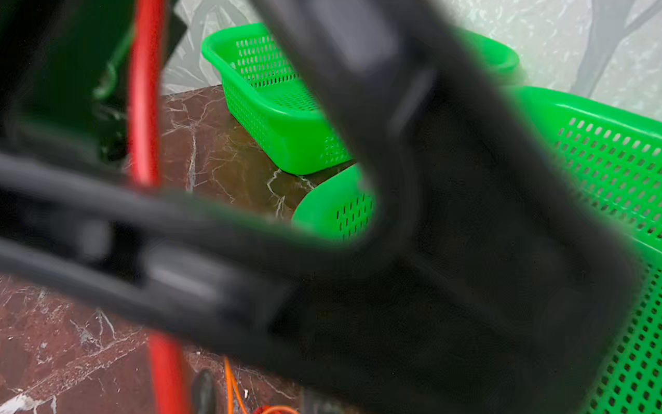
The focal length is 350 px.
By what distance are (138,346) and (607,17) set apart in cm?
56.9

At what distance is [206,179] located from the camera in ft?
1.278

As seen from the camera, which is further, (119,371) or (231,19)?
(231,19)

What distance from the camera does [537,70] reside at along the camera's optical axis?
0.520 meters

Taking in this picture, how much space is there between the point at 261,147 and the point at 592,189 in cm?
35.3

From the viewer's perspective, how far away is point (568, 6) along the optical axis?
474 millimetres

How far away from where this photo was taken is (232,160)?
42.2 cm

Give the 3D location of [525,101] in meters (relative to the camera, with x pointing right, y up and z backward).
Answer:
(0.200, 0.108, -0.425)

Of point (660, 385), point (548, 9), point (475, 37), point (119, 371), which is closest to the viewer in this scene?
point (119, 371)

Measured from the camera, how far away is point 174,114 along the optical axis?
0.477 metres

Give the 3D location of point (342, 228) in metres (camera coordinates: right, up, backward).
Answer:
(0.006, -0.015, -0.275)

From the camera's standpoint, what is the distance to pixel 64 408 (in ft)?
0.683

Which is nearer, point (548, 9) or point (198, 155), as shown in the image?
point (198, 155)

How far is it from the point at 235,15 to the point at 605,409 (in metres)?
0.625

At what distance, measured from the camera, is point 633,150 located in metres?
0.397

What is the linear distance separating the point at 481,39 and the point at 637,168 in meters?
0.245

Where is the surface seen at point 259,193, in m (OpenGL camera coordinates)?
(-0.082, 0.014, -0.386)

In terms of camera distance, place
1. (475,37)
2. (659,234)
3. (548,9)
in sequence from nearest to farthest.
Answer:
(659,234) → (548,9) → (475,37)

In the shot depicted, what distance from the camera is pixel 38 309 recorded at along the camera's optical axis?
9.70 inches

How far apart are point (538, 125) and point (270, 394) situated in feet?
1.218

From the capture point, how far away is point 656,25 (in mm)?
427

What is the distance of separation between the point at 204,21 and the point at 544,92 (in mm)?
485

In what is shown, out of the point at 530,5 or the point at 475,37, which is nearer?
the point at 530,5
